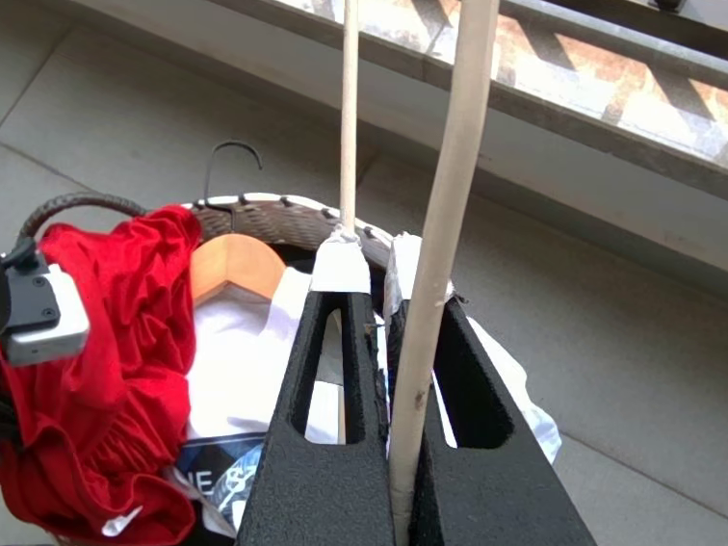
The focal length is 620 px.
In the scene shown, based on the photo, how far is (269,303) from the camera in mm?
494

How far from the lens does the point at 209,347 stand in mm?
502

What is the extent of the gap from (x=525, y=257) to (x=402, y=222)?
0.166 m

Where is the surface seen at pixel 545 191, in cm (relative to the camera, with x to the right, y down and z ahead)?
(20.9, -9.6, 74.4)

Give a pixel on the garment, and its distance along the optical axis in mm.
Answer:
[127,381], 430 mm

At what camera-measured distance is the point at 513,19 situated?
60.5cm

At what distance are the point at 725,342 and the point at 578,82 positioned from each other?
0.383 meters

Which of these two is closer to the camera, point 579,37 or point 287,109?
point 579,37

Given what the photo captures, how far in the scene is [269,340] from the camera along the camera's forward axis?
490mm

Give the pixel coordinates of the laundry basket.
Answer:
(281, 218)

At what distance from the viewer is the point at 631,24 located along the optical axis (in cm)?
54.9

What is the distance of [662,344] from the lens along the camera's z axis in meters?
0.765

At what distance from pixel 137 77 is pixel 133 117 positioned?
72 millimetres

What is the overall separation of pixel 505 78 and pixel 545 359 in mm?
354

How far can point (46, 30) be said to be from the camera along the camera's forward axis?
1015 mm

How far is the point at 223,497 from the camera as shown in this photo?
0.432 meters

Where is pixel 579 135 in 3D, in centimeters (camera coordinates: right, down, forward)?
(19.8, -12.8, 59.6)

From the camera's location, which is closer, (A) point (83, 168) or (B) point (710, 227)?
(B) point (710, 227)

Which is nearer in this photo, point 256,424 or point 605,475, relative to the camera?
point 256,424

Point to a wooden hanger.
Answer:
(228,266)
